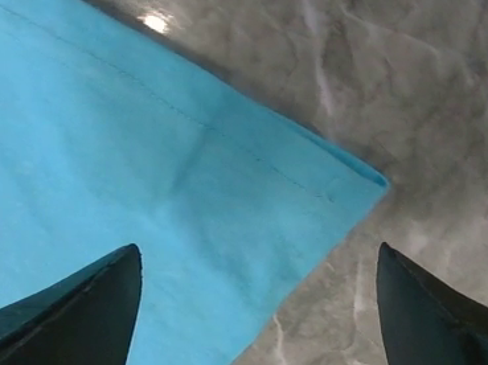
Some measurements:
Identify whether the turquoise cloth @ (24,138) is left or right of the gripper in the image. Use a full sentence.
From the hand's current position, the turquoise cloth @ (24,138) is to the left.

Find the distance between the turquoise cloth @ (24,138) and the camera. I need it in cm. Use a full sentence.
The distance from the camera to the turquoise cloth @ (24,138) comes out to 15.9 cm.

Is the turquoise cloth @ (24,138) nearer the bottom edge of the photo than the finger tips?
No.

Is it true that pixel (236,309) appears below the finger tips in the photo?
Yes.

